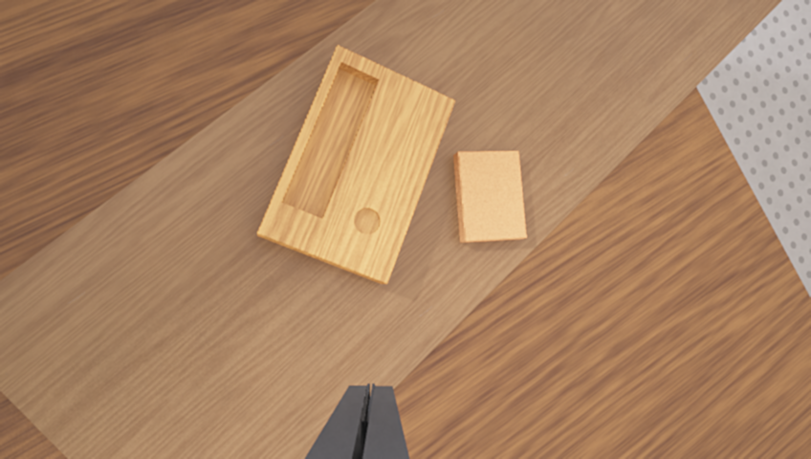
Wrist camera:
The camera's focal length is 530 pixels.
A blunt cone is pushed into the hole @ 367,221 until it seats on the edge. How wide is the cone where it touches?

1.7 cm

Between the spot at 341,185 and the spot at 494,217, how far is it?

11.0 cm

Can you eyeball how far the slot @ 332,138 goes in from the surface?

1.2 cm

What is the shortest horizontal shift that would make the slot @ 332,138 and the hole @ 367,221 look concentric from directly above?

5.7 cm

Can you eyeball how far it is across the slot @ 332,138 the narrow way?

2.7 cm

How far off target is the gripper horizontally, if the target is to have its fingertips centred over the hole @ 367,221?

8.1 cm

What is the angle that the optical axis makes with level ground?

75°

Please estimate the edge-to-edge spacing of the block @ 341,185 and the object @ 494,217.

1.6 cm

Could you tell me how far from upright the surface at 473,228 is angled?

90°

